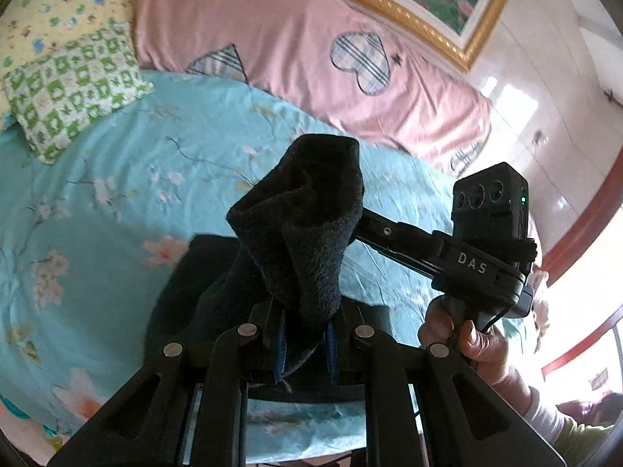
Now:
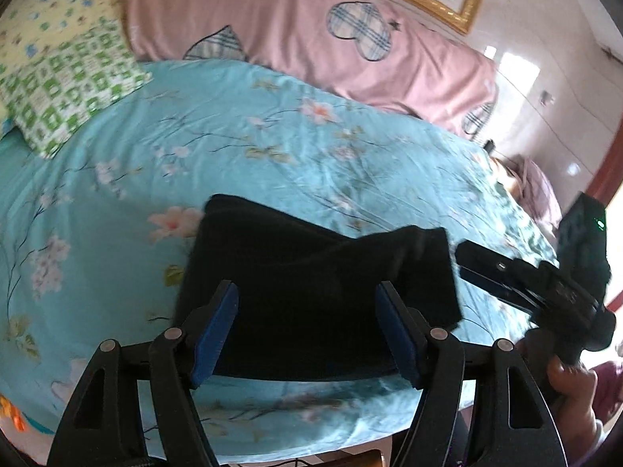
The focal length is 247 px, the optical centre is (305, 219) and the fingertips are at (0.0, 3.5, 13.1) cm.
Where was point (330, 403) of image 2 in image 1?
[290, 421]
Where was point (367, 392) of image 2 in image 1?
[322, 415]
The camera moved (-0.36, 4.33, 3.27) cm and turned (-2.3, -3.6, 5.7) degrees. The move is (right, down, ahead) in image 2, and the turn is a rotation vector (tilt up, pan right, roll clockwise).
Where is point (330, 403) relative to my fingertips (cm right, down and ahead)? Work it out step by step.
Same point in image 1: (290, 421)
Lens distortion: too large to triangulate
Depth by eye: about 16.8 cm
Right of the camera: about 2.1 cm
Down from the camera: about 15.8 cm
Offset = (right, down, depth) - fingertips = (2.1, 15.8, 16.8) - (0.0, 3.5, 13.1) = (2.1, 12.3, 3.7) cm
Is that point where the fingertips would close? no
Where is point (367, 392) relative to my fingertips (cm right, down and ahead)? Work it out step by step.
Same point in image 1: (322, 415)
Lens distortion: too large to triangulate
Depth by eye: about 18.2 cm
Right of the camera: about 5.7 cm
Down from the camera: about 15.9 cm
Offset = (right, down, depth) - fingertips = (5.7, 15.9, 18.2) - (0.0, 3.5, 13.1) = (5.7, 12.4, 5.1) cm
Is that point where the fingertips would close? no
